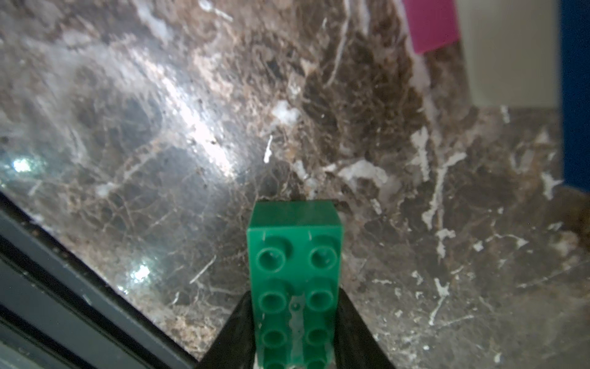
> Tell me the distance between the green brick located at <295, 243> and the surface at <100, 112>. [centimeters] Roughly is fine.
8 cm
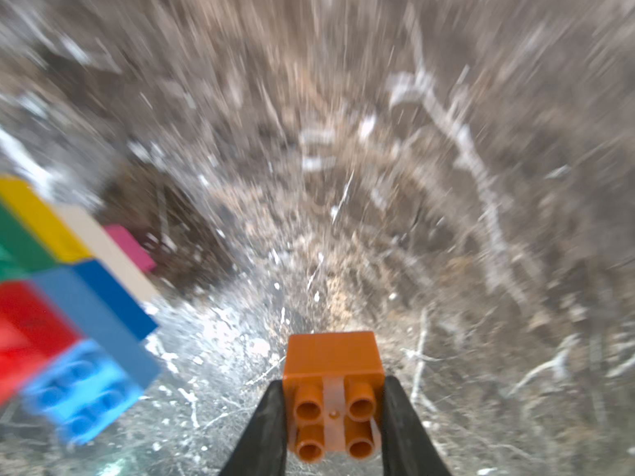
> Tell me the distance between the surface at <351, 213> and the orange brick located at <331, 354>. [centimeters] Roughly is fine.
12 cm
